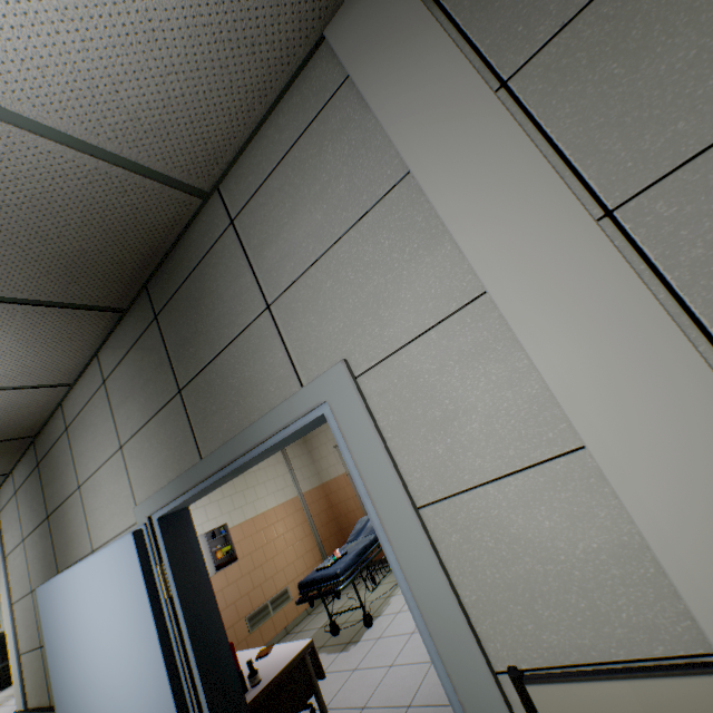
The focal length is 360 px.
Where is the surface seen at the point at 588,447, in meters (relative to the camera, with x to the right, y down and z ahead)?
(0.58, 0.22, 0.88)

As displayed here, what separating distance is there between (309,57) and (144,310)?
1.62m

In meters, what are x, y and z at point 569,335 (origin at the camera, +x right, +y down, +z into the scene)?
(0.54, -0.05, 0.90)

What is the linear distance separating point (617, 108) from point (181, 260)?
1923 millimetres

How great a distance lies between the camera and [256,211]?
1600mm

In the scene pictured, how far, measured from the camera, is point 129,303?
2.20m

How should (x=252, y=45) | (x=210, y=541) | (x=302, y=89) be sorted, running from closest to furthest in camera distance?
(x=252, y=45) → (x=302, y=89) → (x=210, y=541)

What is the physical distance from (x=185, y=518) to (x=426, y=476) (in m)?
1.78

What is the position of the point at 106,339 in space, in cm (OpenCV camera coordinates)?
(-171, -12, 243)

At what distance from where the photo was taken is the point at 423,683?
119 inches

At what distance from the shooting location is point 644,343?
821mm

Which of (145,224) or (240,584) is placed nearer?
(145,224)

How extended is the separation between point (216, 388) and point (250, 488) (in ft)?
17.8

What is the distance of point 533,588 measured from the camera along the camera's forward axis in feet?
3.23

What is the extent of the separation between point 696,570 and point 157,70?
208 cm

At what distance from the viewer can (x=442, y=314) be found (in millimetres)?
1123

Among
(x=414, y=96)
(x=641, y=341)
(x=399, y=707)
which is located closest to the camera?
(x=641, y=341)

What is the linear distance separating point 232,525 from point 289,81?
20.5 ft

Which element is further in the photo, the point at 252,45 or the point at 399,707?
the point at 399,707

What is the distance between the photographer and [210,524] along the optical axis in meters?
5.70

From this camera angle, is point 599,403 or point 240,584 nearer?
point 599,403

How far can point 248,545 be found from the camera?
5988 millimetres

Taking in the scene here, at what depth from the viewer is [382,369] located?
1.25 metres
